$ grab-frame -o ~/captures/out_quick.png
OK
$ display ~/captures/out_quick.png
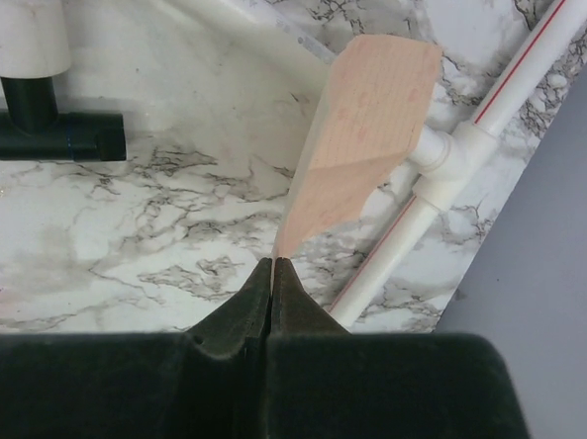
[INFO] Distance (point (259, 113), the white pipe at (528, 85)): 199 millimetres.
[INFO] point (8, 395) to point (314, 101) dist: 243 millimetres.
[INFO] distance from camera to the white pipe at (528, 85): 280 millimetres.
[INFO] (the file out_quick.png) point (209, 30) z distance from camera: 207 millimetres.
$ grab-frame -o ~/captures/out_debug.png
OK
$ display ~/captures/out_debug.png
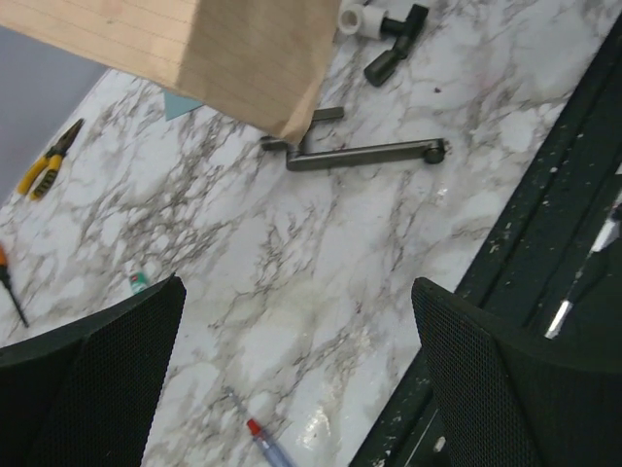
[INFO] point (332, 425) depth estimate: 389 millimetres.
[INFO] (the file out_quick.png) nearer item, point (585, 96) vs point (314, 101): Point (314, 101).
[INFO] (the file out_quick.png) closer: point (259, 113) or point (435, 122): Point (259, 113).
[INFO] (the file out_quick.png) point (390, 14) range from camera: 240 millimetres.
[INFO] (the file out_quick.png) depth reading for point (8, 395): 31 millimetres.
